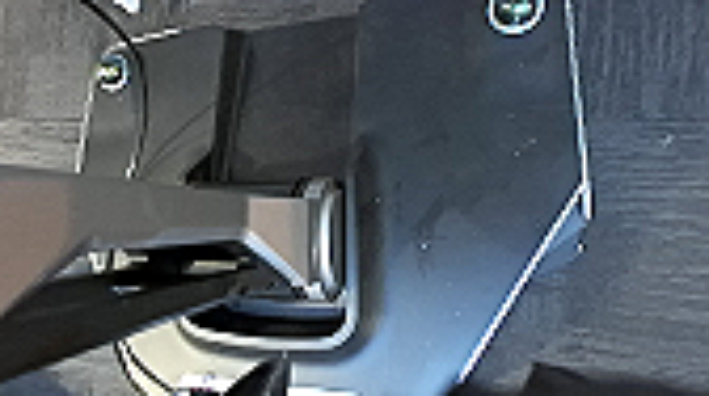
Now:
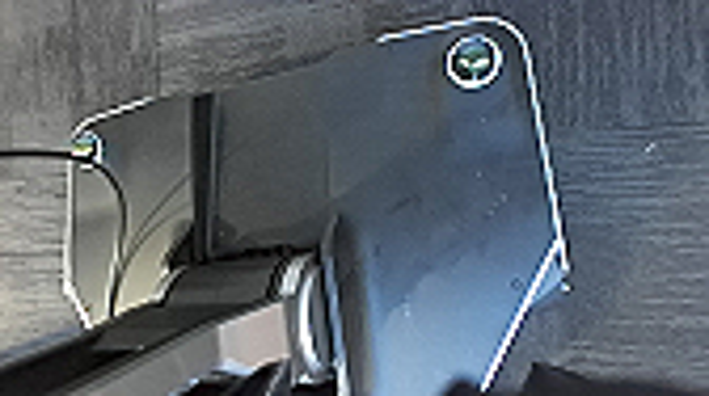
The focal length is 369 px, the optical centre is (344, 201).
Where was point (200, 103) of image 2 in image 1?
[233, 36]
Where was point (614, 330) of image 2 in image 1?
[614, 319]
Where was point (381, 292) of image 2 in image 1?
[399, 226]
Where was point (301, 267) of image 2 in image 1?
[322, 186]
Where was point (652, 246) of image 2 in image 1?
[659, 238]
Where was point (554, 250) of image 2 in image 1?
[579, 192]
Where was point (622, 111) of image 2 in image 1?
[642, 103]
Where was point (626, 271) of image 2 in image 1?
[632, 261]
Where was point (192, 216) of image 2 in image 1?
[211, 143]
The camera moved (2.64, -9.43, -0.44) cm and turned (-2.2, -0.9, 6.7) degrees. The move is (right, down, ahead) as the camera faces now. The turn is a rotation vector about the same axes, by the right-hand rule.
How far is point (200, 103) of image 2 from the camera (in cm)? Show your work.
Same point in image 1: (233, 36)
Lens distortion: small
Without the rotation = (233, 36) rotated by (2.2, 0.9, -6.7) degrees = (218, 34)
Shift in y = 34 - 103 = -69 px
Pixels from centre = 34 - 201 = -167 px
Depth = (focal length × move down - pixels from centre × move ahead) / shift = (369 × (-9.43) - (-167) × (-0.44)) / (-69) = (-3479.67 - 73.48) / (-69) = -3553.15 / (-69) = 51.5 cm
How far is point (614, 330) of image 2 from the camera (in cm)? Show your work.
Same point in image 1: (614, 319)
Lens distortion: small
Without the rotation = (614, 319) rotated by (2.2, 0.9, -6.7) degrees = (631, 272)
Shift in y = 272 - 330 = -58 px
Pixels from centre = 272 - 201 = 71 px
Depth = (focal length × move down - pixels from centre × move ahead) / shift = (369 × (-9.43) - 71 × (-0.44)) / (-58) = (-3479.67 - (-31.24)) / (-58) = -3448.43 / (-58) = 59.5 cm
